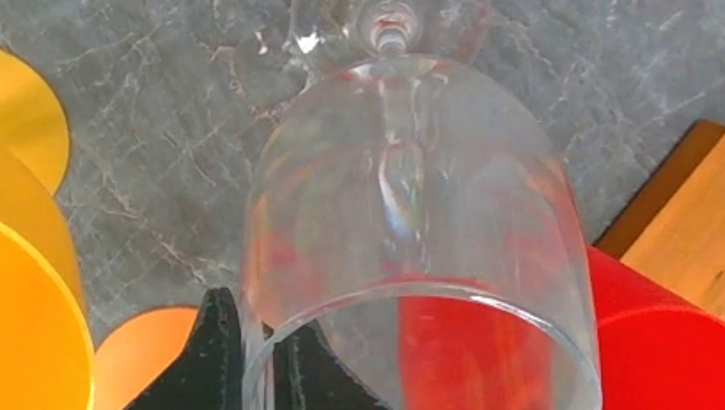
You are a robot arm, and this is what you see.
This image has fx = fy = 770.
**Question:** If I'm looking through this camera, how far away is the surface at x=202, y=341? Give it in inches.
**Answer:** Around 4.4 inches.

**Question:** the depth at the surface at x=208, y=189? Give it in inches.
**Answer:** Around 12.2 inches.

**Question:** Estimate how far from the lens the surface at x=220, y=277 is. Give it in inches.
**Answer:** Around 12.9 inches.

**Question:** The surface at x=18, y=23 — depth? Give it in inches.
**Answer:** Around 10.3 inches.

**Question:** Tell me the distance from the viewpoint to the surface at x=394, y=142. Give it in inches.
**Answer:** Around 5.5 inches.

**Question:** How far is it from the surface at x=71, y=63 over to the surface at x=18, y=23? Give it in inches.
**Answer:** Around 0.9 inches.

